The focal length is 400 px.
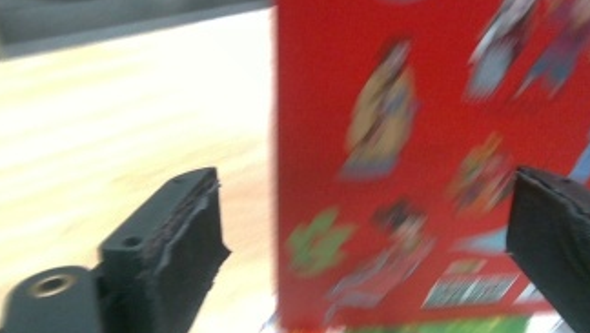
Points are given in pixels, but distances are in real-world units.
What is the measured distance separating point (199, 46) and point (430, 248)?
0.32 metres

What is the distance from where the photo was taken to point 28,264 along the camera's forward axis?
9.29 inches

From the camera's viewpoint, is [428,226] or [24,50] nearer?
[428,226]

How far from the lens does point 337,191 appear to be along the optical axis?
13.6 cm

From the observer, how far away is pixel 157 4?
1.68m

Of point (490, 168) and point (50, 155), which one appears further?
point (50, 155)

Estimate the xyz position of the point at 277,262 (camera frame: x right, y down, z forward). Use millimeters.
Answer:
(-7, 40, 164)

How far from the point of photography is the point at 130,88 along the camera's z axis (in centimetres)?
35.1

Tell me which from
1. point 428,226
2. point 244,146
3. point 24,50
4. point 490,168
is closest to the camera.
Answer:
point 490,168

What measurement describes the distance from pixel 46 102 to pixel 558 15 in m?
0.36

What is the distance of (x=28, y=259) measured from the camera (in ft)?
0.78

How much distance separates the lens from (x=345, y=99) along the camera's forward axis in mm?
111

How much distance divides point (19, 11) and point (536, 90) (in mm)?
1904

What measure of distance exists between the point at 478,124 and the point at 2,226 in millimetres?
274

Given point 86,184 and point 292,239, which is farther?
point 86,184

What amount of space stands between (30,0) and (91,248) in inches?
70.51

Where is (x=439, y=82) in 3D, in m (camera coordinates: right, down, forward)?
(0.041, -0.024, 0.108)

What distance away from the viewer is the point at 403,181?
5.29 inches

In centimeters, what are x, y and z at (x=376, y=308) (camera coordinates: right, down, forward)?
(4.1, 7.1, 19.5)

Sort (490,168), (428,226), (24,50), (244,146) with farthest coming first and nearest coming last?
1. (24,50)
2. (244,146)
3. (428,226)
4. (490,168)

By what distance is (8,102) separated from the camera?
1.079ft

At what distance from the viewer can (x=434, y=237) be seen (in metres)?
0.16

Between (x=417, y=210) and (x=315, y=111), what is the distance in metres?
0.06
